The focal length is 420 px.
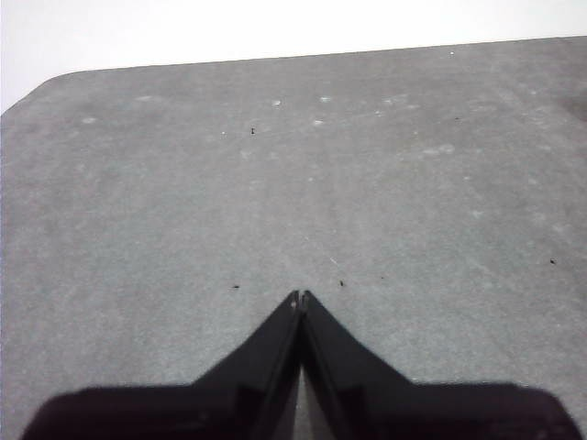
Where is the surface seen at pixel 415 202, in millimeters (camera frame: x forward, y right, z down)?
(346, 96, -15)

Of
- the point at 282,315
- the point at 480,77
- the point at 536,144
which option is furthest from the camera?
the point at 480,77

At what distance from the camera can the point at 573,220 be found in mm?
317

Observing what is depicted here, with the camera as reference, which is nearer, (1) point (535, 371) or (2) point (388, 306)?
(1) point (535, 371)

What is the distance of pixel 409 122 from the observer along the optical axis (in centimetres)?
46.2

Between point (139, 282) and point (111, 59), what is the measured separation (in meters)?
0.52

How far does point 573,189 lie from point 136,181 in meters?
0.39

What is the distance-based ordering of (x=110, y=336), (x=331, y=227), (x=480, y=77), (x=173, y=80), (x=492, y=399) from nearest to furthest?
1. (x=492, y=399)
2. (x=110, y=336)
3. (x=331, y=227)
4. (x=480, y=77)
5. (x=173, y=80)

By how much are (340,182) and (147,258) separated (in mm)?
175

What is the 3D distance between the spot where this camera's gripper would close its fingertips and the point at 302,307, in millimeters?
17

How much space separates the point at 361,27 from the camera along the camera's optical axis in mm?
654

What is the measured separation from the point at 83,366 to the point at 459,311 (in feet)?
0.73

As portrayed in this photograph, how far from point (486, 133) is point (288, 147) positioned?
20.5cm

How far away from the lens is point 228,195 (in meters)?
0.37

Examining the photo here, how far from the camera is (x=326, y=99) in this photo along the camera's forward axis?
1.731 ft

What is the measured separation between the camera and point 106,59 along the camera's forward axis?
0.67 metres

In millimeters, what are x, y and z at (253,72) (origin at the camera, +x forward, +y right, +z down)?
(626, -70, -222)

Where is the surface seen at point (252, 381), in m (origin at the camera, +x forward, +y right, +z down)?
(0.079, -0.009, 0.031)

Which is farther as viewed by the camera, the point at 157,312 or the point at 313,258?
the point at 313,258

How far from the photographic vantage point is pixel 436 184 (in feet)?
1.19

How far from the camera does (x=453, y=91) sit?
0.52 m

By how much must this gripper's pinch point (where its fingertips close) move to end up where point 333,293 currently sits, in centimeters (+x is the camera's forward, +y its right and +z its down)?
(13.9, 2.2, 2.1)

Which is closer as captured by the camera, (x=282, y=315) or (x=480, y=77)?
(x=282, y=315)

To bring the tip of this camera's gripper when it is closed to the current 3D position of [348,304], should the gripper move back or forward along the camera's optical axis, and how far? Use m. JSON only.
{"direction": "forward", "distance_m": 0.130}

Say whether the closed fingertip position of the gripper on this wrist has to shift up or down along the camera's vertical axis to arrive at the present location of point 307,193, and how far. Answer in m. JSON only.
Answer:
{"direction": "up", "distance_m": 0.050}

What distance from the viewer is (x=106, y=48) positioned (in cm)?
66.0

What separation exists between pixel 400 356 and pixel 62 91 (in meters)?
0.61
